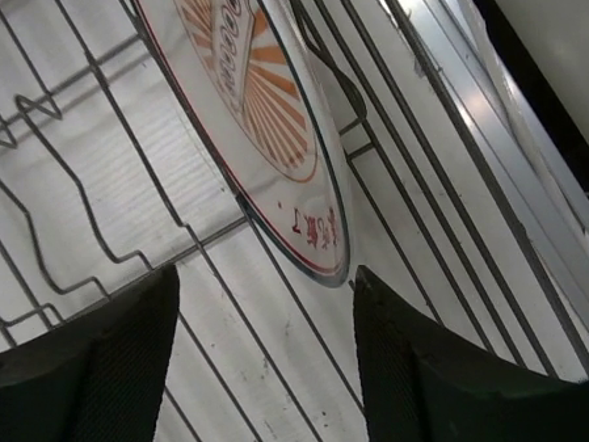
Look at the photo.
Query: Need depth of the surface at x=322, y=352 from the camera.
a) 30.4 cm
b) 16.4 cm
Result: a)
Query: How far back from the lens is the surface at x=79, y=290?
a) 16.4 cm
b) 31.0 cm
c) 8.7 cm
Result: b)
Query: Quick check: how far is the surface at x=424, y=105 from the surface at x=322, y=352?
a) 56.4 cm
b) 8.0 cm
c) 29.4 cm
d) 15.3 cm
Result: d)
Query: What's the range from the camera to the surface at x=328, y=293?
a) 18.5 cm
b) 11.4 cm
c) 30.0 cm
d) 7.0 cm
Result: c)
